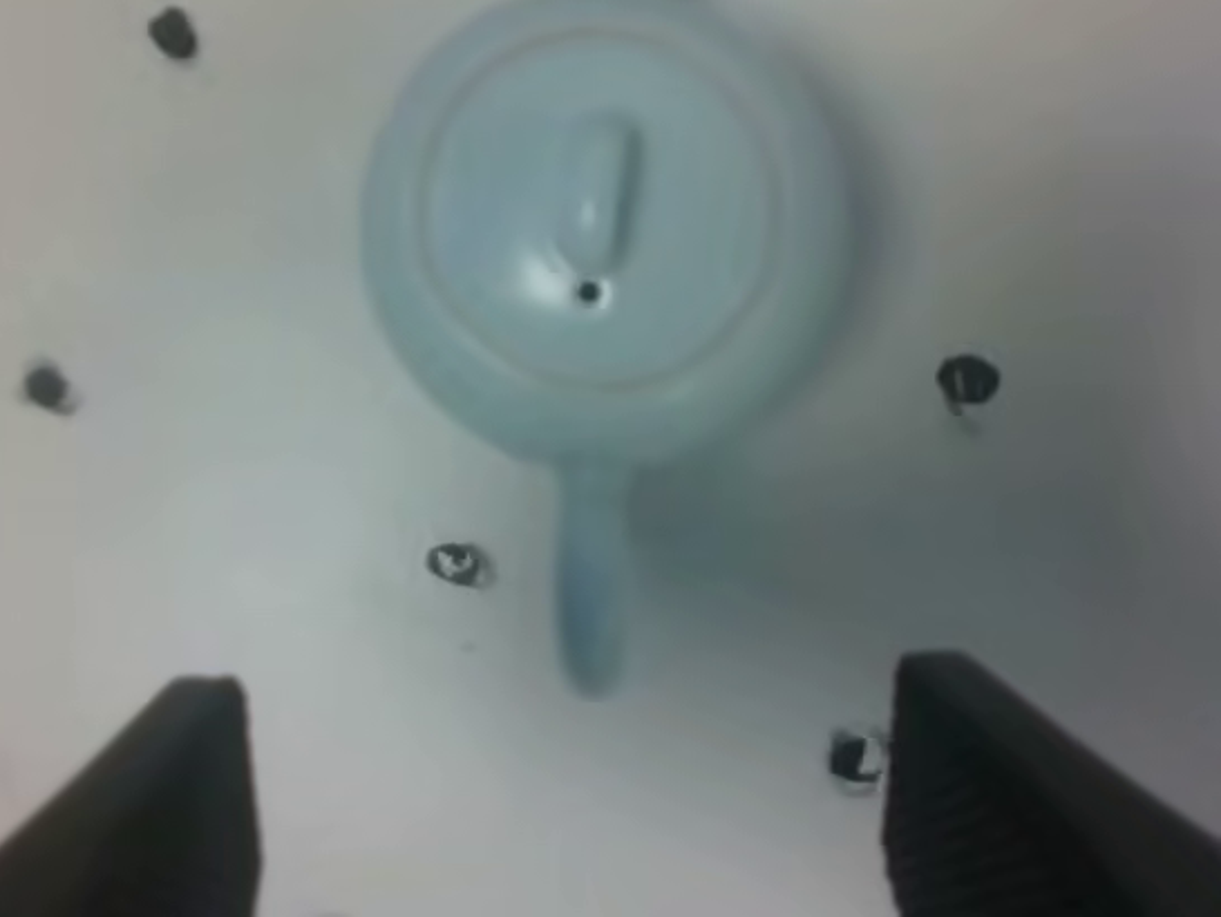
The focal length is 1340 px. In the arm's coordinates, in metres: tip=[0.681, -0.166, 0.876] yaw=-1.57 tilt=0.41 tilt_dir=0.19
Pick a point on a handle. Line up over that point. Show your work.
Handle: pixel (591, 564)
Where the gripper would land: (585, 563)
Gap right in the picture ≈ 0.001 m
Gap up in the picture ≈ 0.000 m
Picture right, in the arm's axes = (cos(yaw), sin(yaw)) = (cos(-1.57), sin(-1.57)) = (0.001, -1.000)
Picture up, in the arm's axes = (-sin(yaw), cos(yaw)) = (1.000, 0.001)
Move = gap right × picture right + gap up × picture up = 0.001 × (0.001, -1.000) + 0.000 × (1.000, 0.001) = (0.000, -0.001) m
Goal = tip + move = (0.681, -0.166) + (0.000, -0.001) = (0.681, -0.167) m
Length of the move = √(0.000² + (-0.001)²) = 0.001 m
Already lined up (within 0.02 m)? 0.001 < 0.02, so yes
